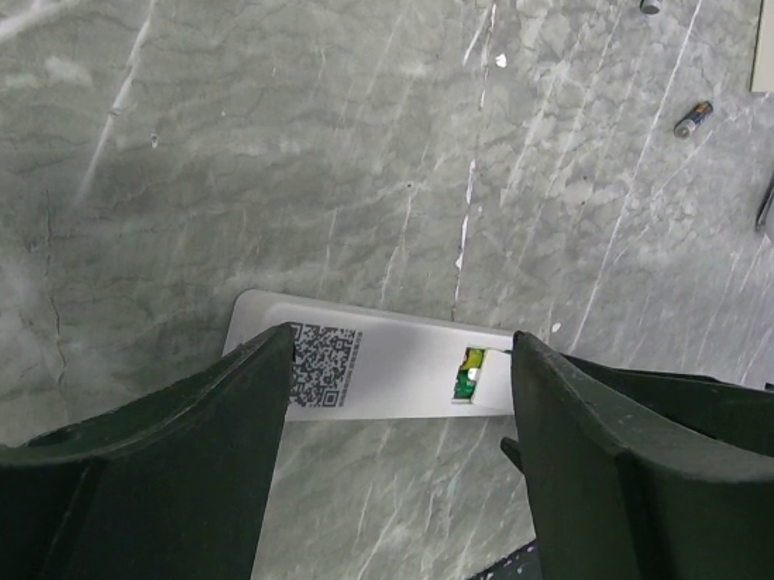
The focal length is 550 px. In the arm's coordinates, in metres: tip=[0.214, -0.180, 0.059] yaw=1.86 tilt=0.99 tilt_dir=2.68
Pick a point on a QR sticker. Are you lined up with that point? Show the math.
QR sticker: at (327, 352)
Spot straight below the gripper: (337, 317)
Error right in the picture ≈ -0.003 m
Error up in the picture ≈ -0.011 m
Picture right, in the arm's axes = (cos(yaw), sin(yaw)) = (cos(1.86), sin(1.86)) = (-0.285, 0.958)
Picture up, in the arm's axes = (-sin(yaw), cos(yaw)) = (-0.958, -0.285)
Move = error right × picture right + error up × picture up = -0.003 × (-0.285, 0.958) + (-0.011) × (-0.958, -0.285) = (0.011, 0.000) m
Target = tip + move = (0.214, -0.180) + (0.011, 0.000) = (0.225, -0.180) m
Length of the move = √(0.011² + 0.000²) = 0.011 m
Lined up (within 0.02 m)? 0.011 < 0.02, so yes
